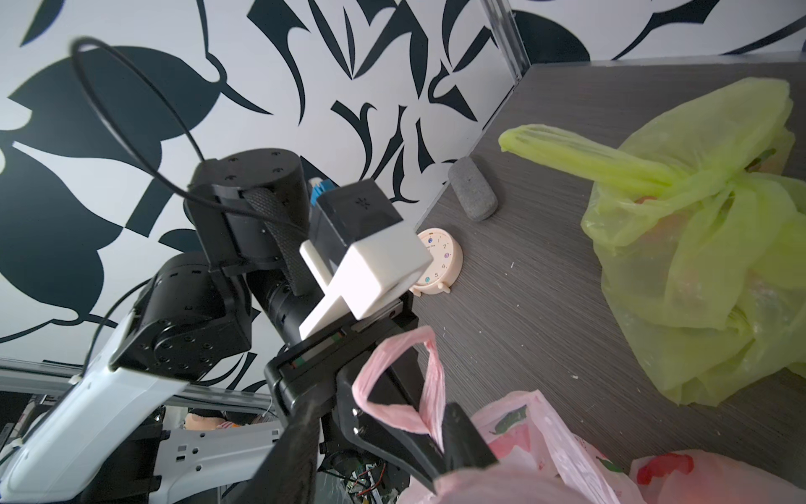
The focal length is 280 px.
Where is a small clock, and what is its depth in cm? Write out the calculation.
Position in the image: (438, 279)
Edges: (433, 293), (443, 230)
Size in the image = √((443 - 433)² + (293 - 230)²) = 64 px
Physical size ≈ 12.2 cm
Depth = focal length × physical size / size in the image = 280 × 12.2 / 64 = 53.4 cm
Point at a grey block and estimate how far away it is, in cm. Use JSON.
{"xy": [471, 187], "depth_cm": 56.2}
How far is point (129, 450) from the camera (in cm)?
30.3
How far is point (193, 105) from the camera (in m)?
0.44
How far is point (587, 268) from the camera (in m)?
0.41
